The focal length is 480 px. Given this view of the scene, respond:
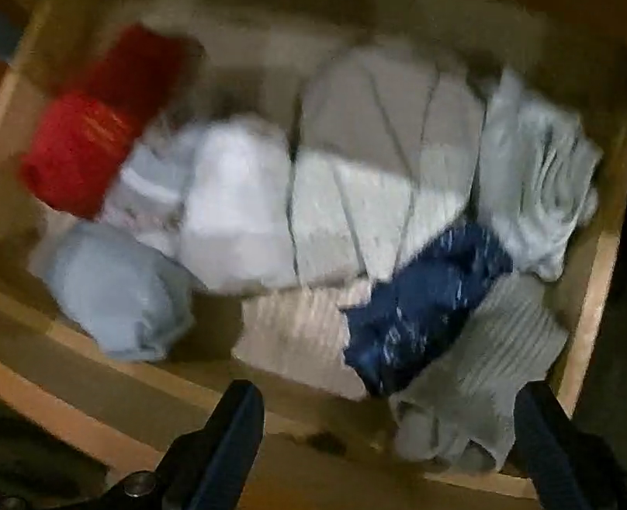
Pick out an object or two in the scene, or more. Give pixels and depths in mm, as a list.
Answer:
- drawer (313,422): 211 mm

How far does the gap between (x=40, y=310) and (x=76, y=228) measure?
51 mm

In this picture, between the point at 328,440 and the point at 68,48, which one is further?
the point at 68,48

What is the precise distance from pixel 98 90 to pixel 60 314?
5.33 inches

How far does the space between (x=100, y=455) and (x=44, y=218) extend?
0.721ft

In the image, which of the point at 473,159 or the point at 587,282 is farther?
the point at 473,159

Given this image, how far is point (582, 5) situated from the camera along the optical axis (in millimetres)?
119

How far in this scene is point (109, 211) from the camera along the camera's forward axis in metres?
0.267

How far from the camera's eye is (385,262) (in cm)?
23.1

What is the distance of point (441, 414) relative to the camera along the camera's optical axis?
7.00 inches

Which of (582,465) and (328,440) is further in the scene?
(328,440)

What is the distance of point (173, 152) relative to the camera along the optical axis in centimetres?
27.3

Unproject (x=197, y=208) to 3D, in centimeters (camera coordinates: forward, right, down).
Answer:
(24.8, -6.2, -2.4)

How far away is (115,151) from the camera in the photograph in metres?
0.277

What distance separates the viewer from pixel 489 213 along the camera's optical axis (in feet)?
0.758

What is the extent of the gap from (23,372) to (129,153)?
0.156m

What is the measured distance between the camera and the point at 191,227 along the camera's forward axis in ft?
0.818

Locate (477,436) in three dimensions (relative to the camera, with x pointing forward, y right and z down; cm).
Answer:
(17.1, 6.3, 7.2)
